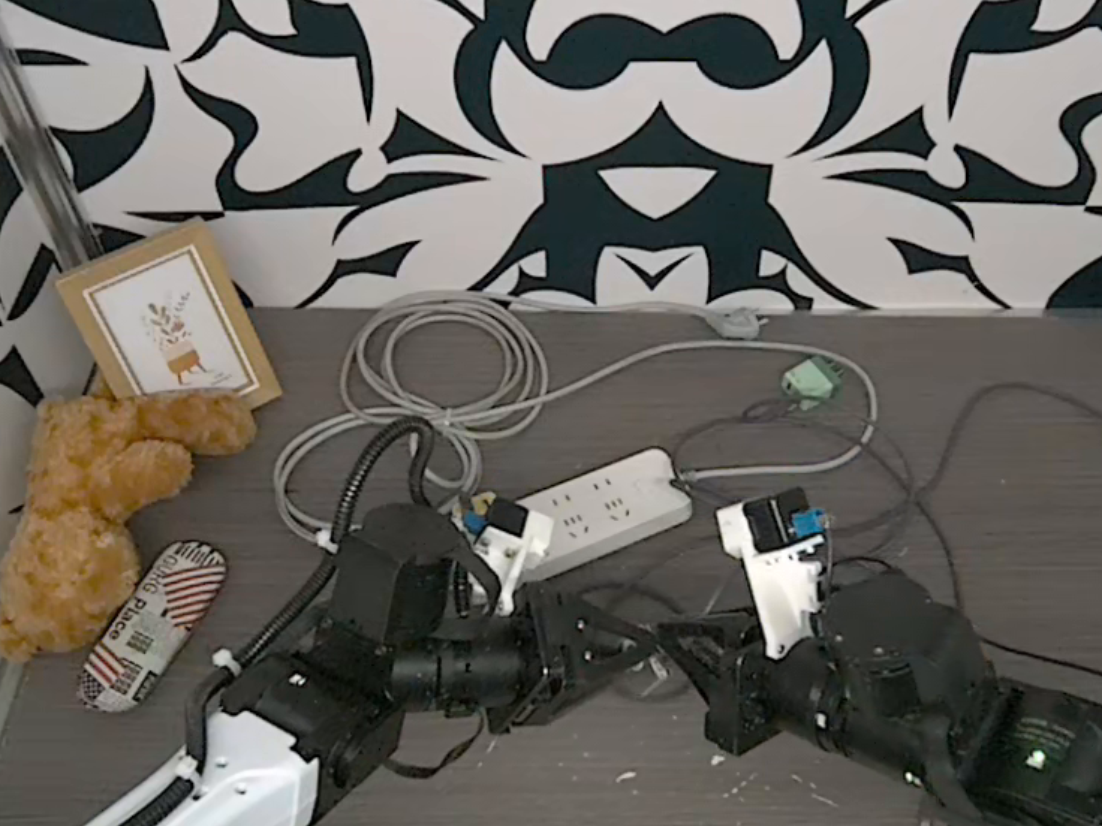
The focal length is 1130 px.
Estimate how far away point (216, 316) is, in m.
1.091
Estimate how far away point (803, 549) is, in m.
0.648
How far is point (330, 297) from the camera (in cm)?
124.9
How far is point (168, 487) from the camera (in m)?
0.984
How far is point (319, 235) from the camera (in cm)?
118.2
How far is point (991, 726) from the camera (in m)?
0.593
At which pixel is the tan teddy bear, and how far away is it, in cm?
(99, 460), 99.1 cm
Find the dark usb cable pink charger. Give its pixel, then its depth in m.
(929, 463), 1.114 m
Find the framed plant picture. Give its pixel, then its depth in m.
(166, 316), 1.073 m
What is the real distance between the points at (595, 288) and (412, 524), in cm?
64.4
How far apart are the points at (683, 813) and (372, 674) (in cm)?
36.9
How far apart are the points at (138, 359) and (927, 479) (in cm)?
76.0
